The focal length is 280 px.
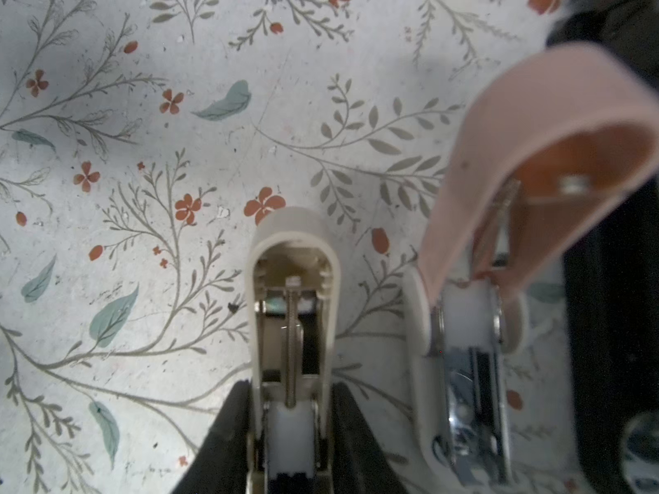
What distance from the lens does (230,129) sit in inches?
4.65

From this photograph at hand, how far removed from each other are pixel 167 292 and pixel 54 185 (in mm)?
82

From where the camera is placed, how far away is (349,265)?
0.111 meters

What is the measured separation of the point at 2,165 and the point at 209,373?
6.05 inches

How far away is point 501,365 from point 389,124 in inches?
3.38

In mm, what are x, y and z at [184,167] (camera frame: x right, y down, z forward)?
(-66, -34, 118)

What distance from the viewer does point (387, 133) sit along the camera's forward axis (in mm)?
114

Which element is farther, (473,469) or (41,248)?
(41,248)

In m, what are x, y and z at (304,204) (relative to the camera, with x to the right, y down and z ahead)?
(-0.011, -0.016, 0.114)

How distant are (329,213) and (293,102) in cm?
4.9

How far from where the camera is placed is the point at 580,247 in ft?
0.338

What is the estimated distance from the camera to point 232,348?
0.110 meters

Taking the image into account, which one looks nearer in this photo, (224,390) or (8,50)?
(224,390)

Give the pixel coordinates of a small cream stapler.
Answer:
(293, 299)

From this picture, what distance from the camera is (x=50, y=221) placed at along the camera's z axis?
0.393 feet

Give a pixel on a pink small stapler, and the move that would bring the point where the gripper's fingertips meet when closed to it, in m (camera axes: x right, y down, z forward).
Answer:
(532, 149), offset (0.042, -0.061, -0.053)

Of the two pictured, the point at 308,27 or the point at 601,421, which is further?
the point at 308,27

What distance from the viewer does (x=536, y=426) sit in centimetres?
10.3

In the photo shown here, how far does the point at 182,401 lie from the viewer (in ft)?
0.360
